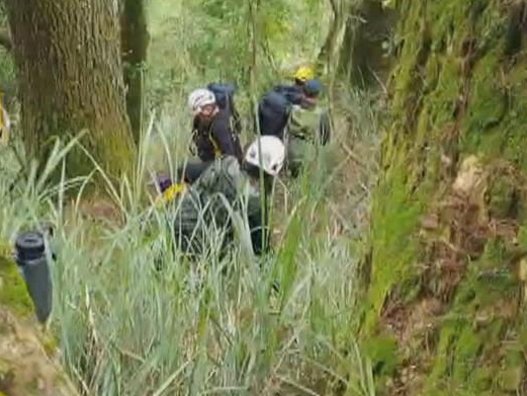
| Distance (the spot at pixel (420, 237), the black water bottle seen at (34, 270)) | 89 cm |
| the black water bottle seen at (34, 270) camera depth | 344 cm |
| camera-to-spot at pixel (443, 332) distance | 355 cm |
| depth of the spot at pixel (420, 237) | 361 cm |
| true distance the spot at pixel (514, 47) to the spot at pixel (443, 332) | 67 cm |
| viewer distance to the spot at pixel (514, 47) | 347 cm |
